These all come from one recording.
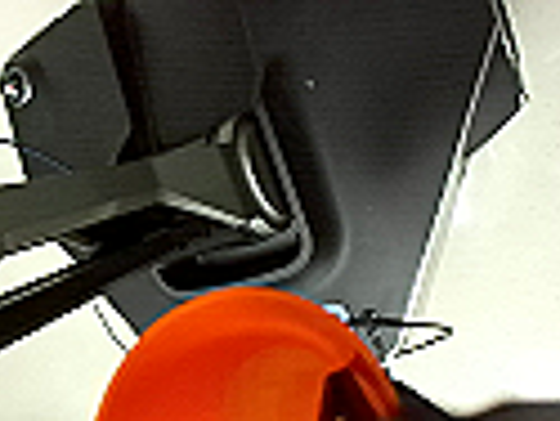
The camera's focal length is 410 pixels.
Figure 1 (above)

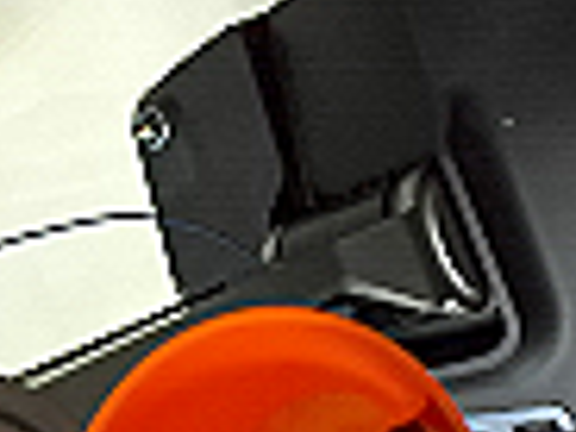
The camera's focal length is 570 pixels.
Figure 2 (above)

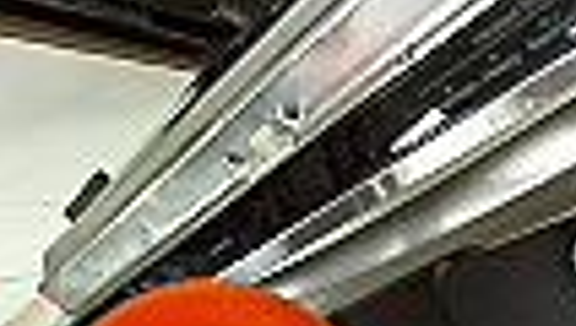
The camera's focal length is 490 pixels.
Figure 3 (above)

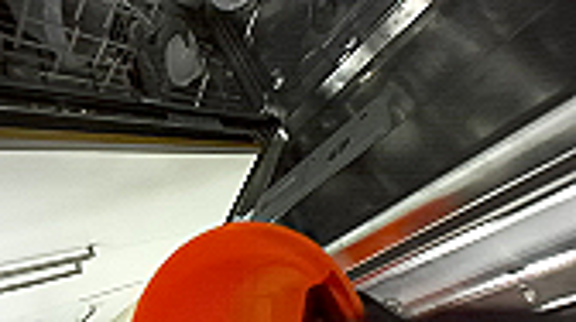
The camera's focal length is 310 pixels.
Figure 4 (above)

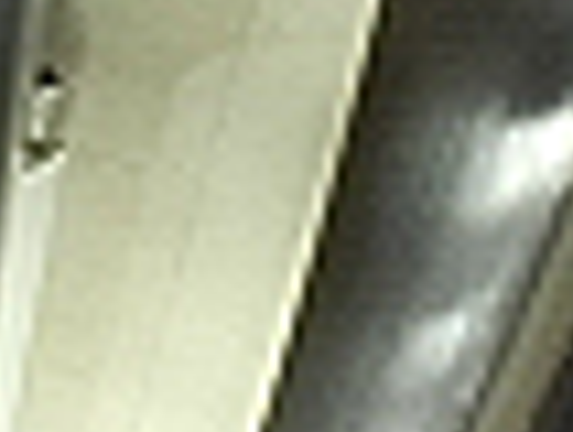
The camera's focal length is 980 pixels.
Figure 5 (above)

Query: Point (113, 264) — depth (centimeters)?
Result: 96.7 centimetres
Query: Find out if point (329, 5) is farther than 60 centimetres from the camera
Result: Yes
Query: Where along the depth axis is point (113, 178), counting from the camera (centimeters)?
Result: 91.4 centimetres
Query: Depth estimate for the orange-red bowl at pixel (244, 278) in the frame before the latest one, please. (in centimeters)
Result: 14.6 centimetres
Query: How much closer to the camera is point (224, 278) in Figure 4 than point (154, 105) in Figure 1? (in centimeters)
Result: 41.2 centimetres
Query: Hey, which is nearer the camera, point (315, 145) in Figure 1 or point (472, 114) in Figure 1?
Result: Point (472, 114) in Figure 1
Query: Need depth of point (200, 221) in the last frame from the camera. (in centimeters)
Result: 90.6 centimetres
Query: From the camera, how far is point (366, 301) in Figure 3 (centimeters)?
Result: 70.9 centimetres
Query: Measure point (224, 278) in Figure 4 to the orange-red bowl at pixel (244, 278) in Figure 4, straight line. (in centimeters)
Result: 1.0 centimetres
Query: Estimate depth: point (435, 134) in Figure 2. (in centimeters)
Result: 50.7 centimetres
